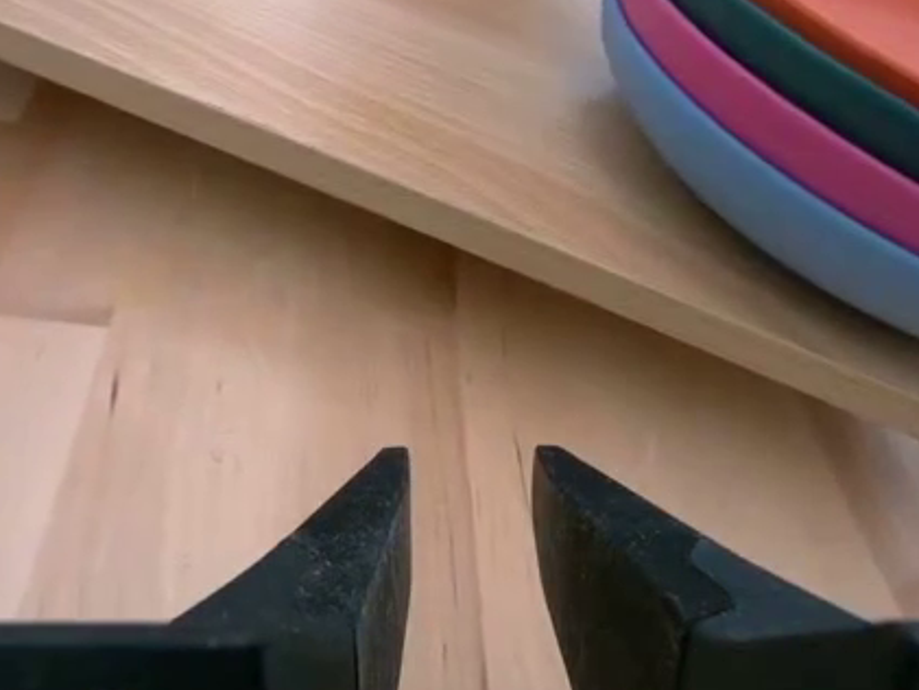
Operator: fingertips to the left of the pink plate at (x=889, y=204)?
Robot: yep
Operator: Is the claw right of the light-blue plate at (x=832, y=250)?
Robot: nope
Operator: Assess: does a 1 inch forward motion of the gripper take the fingertips past the light-blue plate at (x=832, y=250)?
Robot: nope
